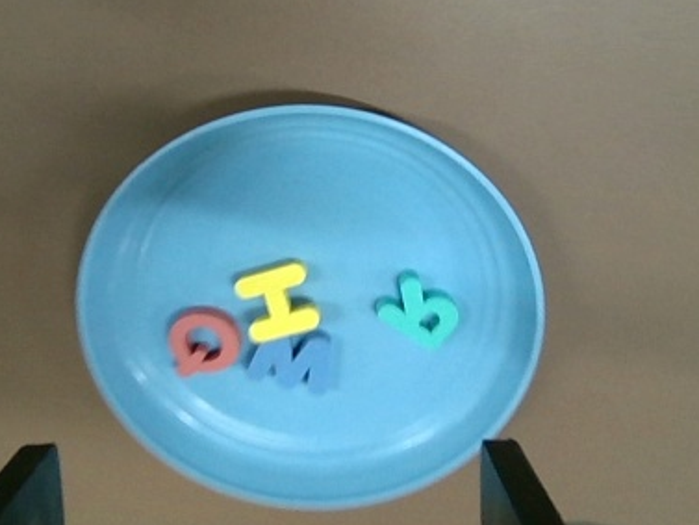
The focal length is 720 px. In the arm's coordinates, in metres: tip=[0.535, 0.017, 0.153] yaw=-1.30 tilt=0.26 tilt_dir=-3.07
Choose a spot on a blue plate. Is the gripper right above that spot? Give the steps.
Blue plate: at (345, 193)
Going straight down, the gripper lands at: (309, 197)
Error right in the image ~ 0.016 m
Error up in the image ~ 0.001 m
Image right, in the arm's axes = (cos(yaw), sin(yaw)) = (cos(-1.30), sin(-1.30)) = (0.267, -0.964)
Image up, in the arm's axes = (-sin(yaw), cos(yaw)) = (0.964, 0.267)
Move = error right * image right + error up * image up = 0.016 * (0.267, -0.964) + 0.001 * (0.964, 0.267) = (0.005, -0.015) m
Goal = tip + move = (0.535, 0.017) + (0.005, -0.015) = (0.540, 0.002) m
Length of the move = sqrt(0.005**2 + (-0.015)**2) = 0.016 m
Lined up (within 0.02 m)? 0.016 < 0.02, so yes
